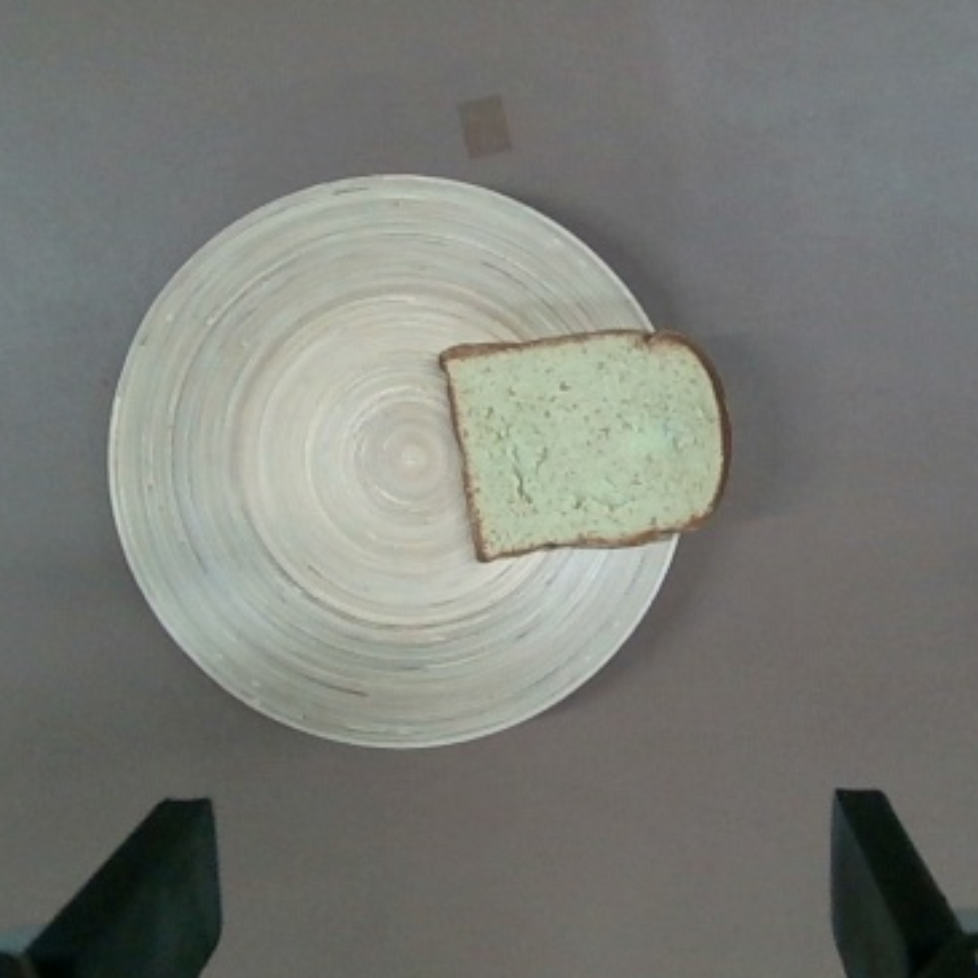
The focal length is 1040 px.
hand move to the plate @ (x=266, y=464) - 17.1 centimetres left, then 0.3 centimetres up, then 40.7 centimetres forward
